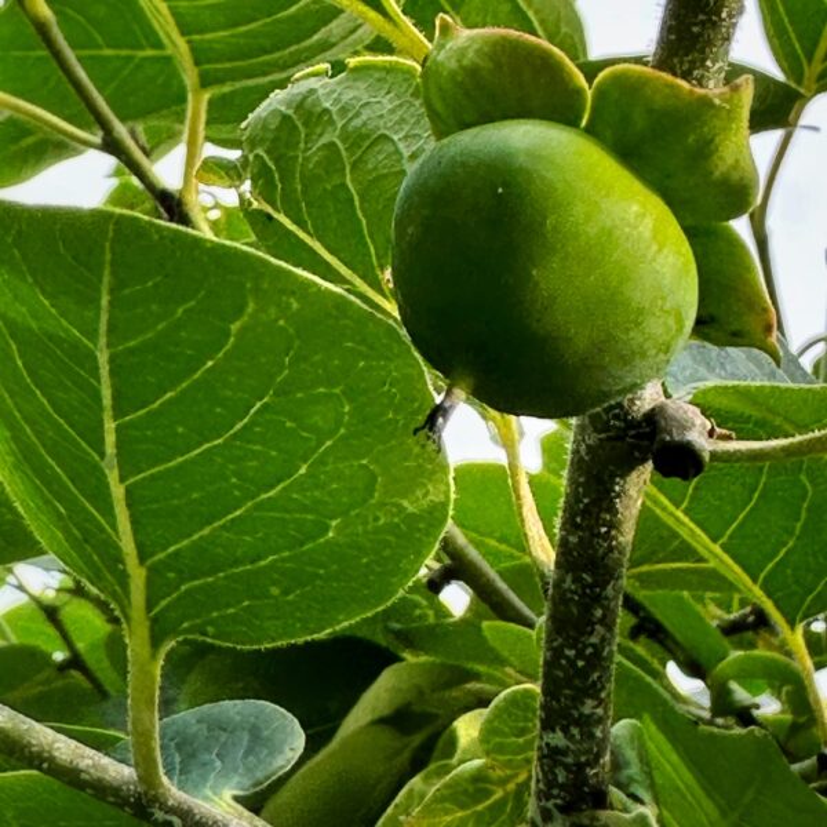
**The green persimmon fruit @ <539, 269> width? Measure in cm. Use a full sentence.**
Edge to edge, the green persimmon fruit @ <539, 269> spans 3.6 centimeters.

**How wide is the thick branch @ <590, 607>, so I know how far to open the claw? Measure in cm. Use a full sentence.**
To grasp the thick branch @ <590, 607>, the gripper must open about 0.9 centimeters.

